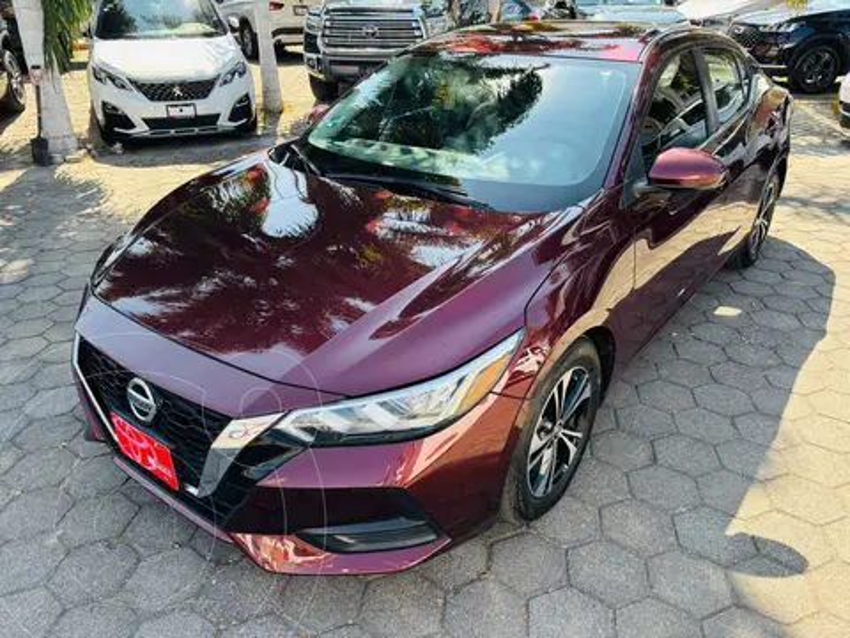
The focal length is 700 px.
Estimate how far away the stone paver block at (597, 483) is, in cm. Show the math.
Endpoints: (577, 473), (629, 497)
Actual size ≈ 22.9 cm
Size in pixels = √((629 − 577)² + (497 − 473)²) = 57 px
Depth = focal length × actual size ÷ size in pixels = 700 × 22.9 ÷ 57 = 281.2 cm
